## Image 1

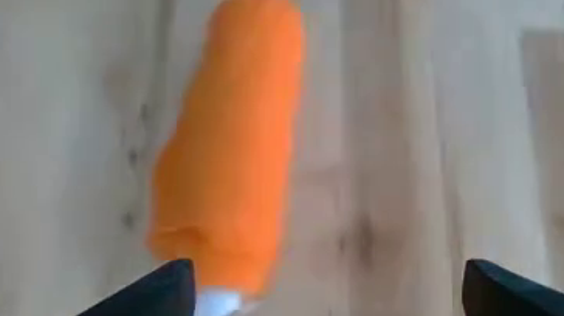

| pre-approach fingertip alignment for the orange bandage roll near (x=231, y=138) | 2.9 centimeters left and 1.2 centimeters up |
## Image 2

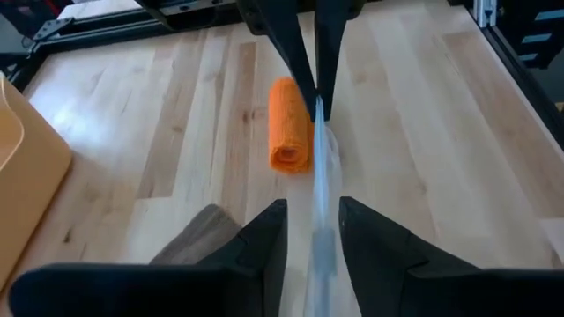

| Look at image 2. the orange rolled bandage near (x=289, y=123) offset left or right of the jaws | 0.5 centimeters left |
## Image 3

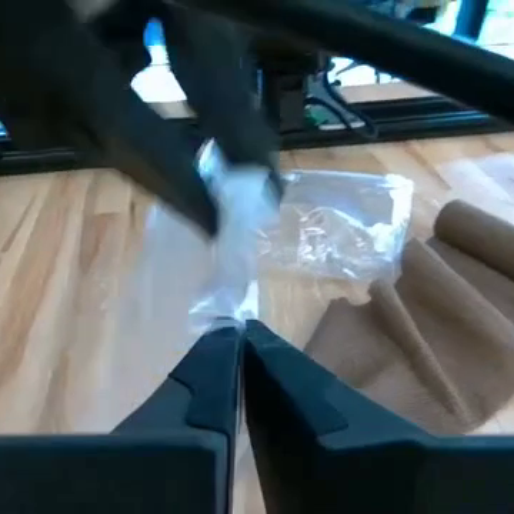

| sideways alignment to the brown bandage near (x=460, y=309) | 15.6 centimeters right |
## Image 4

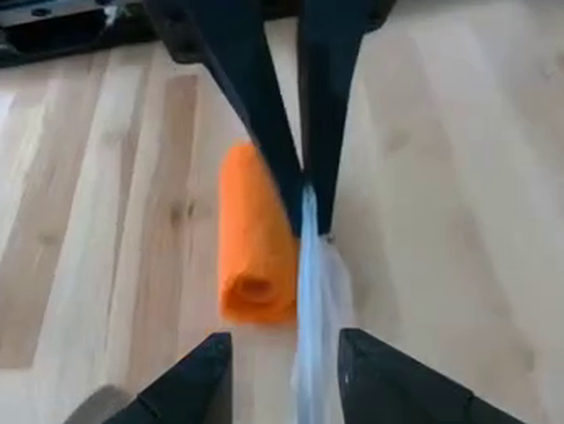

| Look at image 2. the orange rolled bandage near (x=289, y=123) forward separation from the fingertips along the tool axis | 19.4 centimeters |
